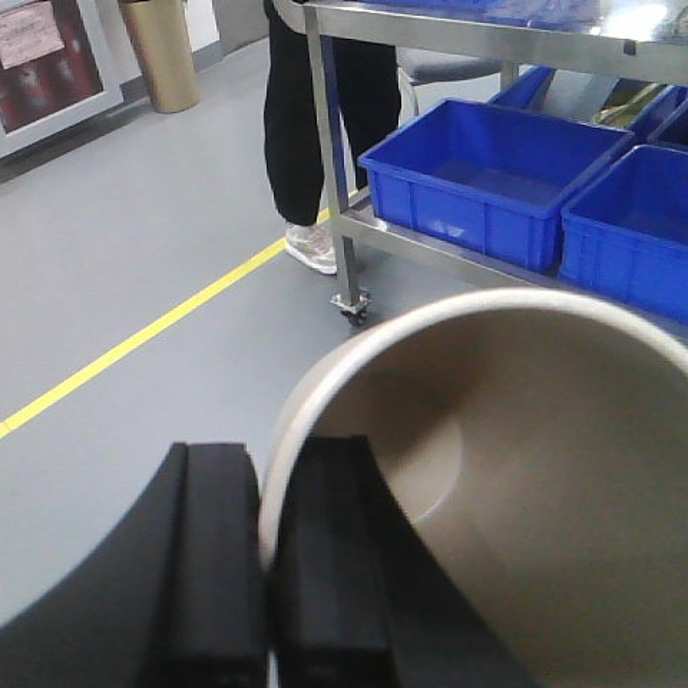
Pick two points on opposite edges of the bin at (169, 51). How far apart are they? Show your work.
True size ≈ 24.8 cm
Edge pixels: (138, 59), (189, 47)
Size in the image = sqrt((189 - 138)^2 + (59 - 47)^2) = 52 px
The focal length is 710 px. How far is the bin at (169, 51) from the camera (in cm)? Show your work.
Depth = focal length * true size / size in the image = 710 * 24.8 / 52 = 338.6 cm
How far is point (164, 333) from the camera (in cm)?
206.3
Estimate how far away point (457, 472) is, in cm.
16.7
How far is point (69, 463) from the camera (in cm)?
171.4
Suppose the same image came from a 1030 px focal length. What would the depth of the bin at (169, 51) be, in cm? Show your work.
Depth = focal length * true size / size in the image = 1030 * 24.8 / 52 = 491.2 cm
